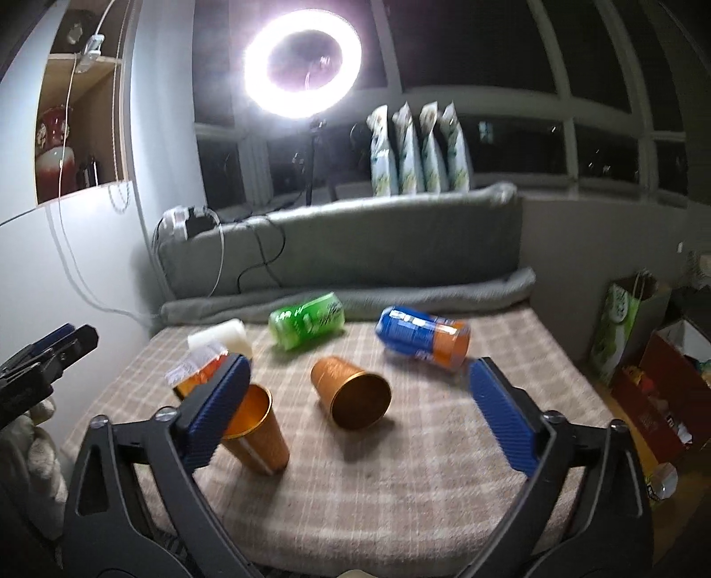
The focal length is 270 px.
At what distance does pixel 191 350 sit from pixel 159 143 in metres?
0.665

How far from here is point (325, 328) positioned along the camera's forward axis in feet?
1.499

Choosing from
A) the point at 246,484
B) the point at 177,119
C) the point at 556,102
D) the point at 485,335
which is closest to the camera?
the point at 246,484

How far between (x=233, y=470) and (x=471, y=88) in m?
1.475

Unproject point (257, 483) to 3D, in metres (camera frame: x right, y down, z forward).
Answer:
(-0.103, 0.207, 0.211)

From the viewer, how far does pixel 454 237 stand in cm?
47.6

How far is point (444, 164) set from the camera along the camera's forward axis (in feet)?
1.984

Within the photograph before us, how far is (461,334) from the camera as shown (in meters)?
0.315

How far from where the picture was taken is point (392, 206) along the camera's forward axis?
476 millimetres

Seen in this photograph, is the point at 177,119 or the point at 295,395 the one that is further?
the point at 177,119

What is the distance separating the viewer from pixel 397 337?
36.1 centimetres

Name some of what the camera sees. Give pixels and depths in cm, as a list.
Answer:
- checked blanket (400, 480): 20.4 cm
- upright cup (260, 434): 20.0 cm

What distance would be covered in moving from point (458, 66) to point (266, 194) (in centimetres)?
114.3

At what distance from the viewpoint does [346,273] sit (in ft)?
1.751

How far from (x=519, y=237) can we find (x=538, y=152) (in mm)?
997

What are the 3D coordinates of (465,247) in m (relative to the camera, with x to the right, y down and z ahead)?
(0.201, -0.064, 0.480)

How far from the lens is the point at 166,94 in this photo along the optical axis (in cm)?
56.0

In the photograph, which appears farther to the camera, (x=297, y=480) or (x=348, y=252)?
(x=348, y=252)
